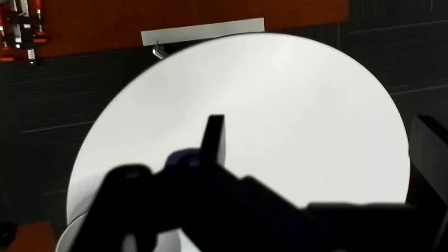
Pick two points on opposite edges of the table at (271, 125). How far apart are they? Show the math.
Physical size ≈ 52.6 cm
Edge pixels: (76, 157), (395, 106)
Apparent size = √((395 - 76)² + (157 - 106)²) = 323 px
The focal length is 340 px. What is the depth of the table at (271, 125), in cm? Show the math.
Distance from the camera = focal length · physical size / apparent size = 340 · 52.6 / 323 = 55.4 cm
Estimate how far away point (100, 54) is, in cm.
111.8
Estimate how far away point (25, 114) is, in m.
1.126
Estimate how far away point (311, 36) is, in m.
1.250
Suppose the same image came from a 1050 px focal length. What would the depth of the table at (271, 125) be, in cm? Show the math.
Distance from the camera = focal length · physical size / apparent size = 1050 · 52.6 / 323 = 171.0 cm
